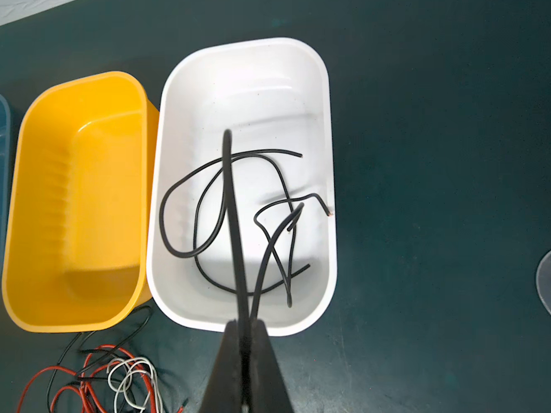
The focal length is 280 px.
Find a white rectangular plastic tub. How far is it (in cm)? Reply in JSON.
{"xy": [325, 129], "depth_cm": 24.7}
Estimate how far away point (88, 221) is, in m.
0.358
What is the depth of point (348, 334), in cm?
26.2
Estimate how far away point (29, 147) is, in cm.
33.2
